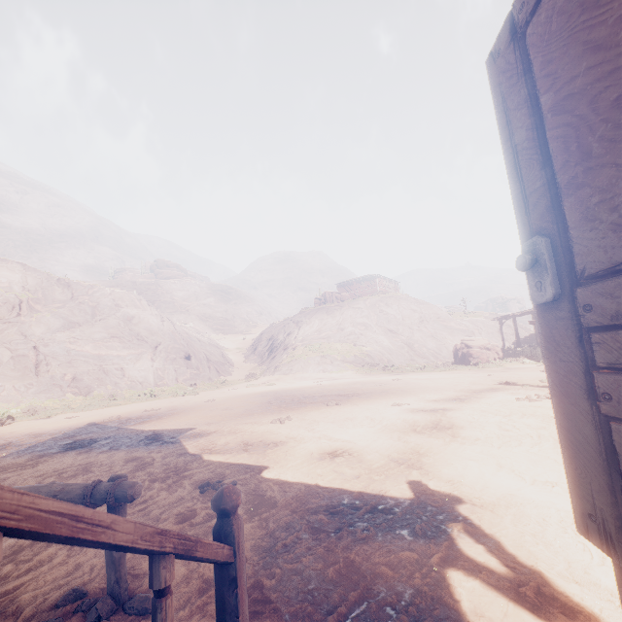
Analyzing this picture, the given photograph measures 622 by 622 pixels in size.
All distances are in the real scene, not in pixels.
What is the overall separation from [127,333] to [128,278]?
48.3 m

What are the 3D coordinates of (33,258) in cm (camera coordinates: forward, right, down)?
(7156, -6385, -1219)

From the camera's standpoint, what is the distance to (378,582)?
7.79ft

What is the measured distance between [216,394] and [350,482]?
16021 millimetres

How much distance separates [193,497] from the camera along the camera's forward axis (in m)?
4.20

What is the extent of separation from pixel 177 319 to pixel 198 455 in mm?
54910

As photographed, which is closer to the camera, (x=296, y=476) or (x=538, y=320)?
(x=538, y=320)

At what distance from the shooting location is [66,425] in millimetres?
11703

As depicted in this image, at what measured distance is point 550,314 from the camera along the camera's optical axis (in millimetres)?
1288

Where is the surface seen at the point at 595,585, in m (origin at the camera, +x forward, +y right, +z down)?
(2.17, 1.98, 1.91)

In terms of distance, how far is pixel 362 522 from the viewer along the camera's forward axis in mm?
3240

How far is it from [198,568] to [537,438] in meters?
5.47

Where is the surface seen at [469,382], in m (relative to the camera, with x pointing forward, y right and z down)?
(13.48, 6.89, 3.10)

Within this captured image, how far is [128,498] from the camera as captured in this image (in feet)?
7.75

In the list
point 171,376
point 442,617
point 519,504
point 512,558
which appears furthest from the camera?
point 171,376

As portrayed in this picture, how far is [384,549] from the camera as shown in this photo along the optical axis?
277 centimetres

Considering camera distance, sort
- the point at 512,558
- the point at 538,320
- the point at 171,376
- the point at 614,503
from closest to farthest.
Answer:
the point at 614,503, the point at 538,320, the point at 512,558, the point at 171,376

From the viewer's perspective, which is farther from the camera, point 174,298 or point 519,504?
point 174,298

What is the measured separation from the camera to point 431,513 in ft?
10.8

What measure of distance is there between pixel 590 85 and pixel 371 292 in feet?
174

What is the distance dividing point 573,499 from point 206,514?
3.73 meters

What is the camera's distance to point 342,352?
1040 inches

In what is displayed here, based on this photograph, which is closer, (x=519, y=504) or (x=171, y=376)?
(x=519, y=504)
